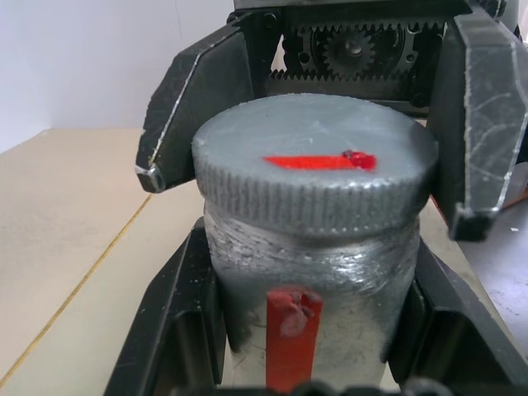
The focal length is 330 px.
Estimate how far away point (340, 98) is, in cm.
8.1
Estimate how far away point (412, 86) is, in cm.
10.2
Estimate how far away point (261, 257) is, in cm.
5.7
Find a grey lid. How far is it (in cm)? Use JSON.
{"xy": [384, 201], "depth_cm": 5.1}
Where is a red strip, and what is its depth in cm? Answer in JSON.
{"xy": [294, 307], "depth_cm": 5.8}
